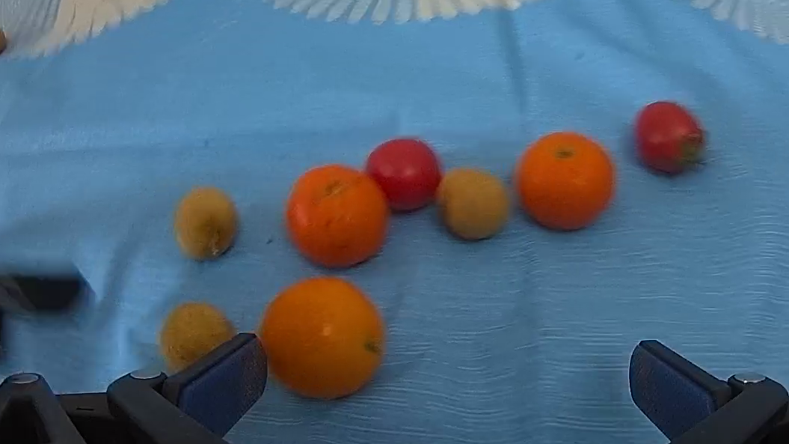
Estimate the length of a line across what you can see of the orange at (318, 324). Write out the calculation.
Actual size: about 3.6 cm
Endpoints: (304, 280), (342, 396)
Size in pixels = sqrt((342 - 304)^2 + (396 - 280)^2) = 122 px
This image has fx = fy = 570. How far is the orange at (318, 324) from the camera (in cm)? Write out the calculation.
Depth = focal length * actual size / size in pixels = 570 * 3.6 / 122 = 16.8 cm
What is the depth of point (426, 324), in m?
0.19
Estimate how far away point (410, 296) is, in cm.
19.3
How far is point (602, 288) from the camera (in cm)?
19.3
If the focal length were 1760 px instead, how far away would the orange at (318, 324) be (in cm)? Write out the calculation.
Depth = focal length * actual size / size in pixels = 1760 * 3.6 / 122 = 51.9 cm
